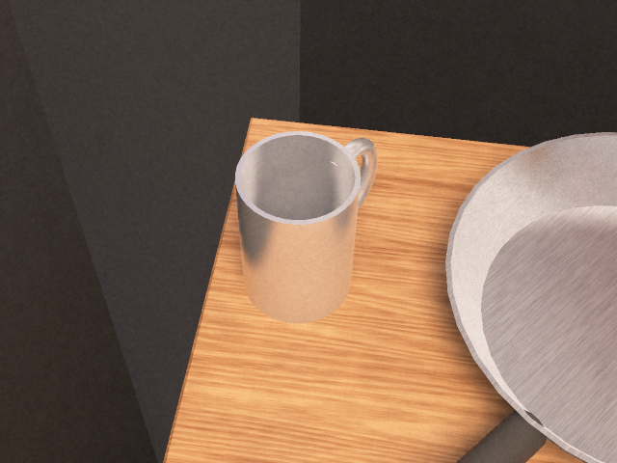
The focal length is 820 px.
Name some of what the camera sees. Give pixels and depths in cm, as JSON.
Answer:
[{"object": "mug", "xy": [301, 251], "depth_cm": 43.0}]

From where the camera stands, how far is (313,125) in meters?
0.589

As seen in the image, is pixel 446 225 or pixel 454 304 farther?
pixel 446 225

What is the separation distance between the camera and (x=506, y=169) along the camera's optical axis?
0.507m

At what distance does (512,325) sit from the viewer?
48.2 centimetres

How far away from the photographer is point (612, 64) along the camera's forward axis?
3.030 feet

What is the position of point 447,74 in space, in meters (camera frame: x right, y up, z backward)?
(0.164, 0.185, -0.967)

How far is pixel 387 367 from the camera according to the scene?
46.8cm

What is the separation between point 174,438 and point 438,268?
0.191 metres

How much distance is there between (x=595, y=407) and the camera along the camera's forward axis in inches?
17.71

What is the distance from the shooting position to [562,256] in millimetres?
514

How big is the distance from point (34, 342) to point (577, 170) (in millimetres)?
440

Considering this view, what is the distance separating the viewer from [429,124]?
1.033 metres

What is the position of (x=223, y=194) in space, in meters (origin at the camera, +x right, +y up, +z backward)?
(-0.183, 0.080, -1.757)

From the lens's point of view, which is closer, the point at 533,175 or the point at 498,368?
the point at 498,368

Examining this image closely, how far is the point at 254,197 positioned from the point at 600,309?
0.217 m

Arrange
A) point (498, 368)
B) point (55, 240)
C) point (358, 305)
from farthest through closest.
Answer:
point (55, 240) → point (358, 305) → point (498, 368)

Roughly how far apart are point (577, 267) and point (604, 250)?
0.024 meters
